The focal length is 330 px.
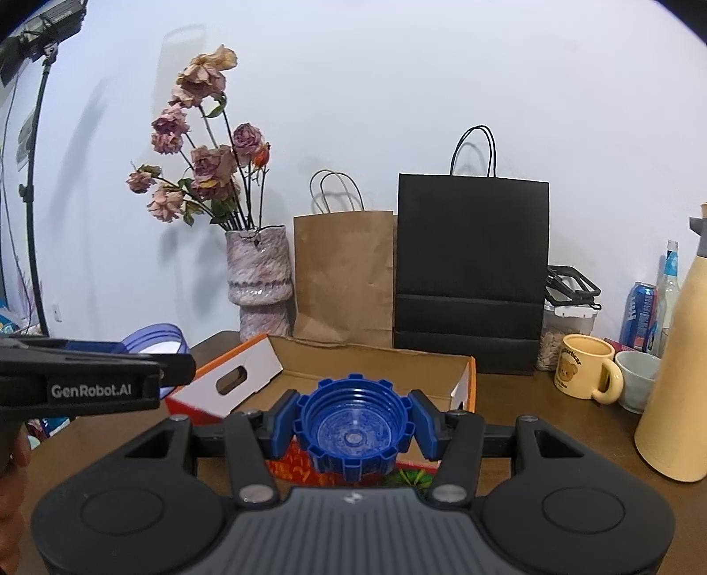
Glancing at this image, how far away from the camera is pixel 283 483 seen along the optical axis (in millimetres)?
292

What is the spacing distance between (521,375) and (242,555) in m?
0.57

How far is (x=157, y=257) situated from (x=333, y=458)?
919 mm

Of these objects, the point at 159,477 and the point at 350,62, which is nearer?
the point at 159,477

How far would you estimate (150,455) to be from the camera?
69 millimetres

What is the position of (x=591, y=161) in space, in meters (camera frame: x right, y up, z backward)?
(0.468, 0.313, -0.470)

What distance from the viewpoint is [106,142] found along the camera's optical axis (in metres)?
0.75

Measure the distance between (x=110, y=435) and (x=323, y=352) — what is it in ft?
1.15

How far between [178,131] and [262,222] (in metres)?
0.29

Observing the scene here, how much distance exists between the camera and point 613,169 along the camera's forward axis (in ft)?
1.50

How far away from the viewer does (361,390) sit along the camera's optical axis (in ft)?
0.47

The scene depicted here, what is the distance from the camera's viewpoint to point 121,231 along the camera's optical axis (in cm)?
82.1

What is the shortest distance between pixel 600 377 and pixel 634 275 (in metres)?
0.30

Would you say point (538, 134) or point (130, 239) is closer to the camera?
point (538, 134)

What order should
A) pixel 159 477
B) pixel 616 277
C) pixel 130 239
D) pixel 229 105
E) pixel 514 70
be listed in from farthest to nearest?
pixel 130 239
pixel 229 105
pixel 616 277
pixel 514 70
pixel 159 477

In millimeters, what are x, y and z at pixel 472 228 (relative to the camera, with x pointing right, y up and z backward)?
(185, 144, -483)

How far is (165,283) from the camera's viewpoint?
822 millimetres

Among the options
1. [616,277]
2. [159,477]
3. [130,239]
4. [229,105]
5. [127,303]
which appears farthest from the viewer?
[127,303]

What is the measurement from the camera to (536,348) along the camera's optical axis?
496 mm

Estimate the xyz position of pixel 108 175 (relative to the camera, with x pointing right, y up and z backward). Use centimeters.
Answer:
(-81.5, 47.4, -78.0)

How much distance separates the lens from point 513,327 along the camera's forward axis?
0.50 m

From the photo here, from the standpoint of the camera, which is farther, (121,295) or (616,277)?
(121,295)

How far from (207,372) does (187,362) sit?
0.882ft
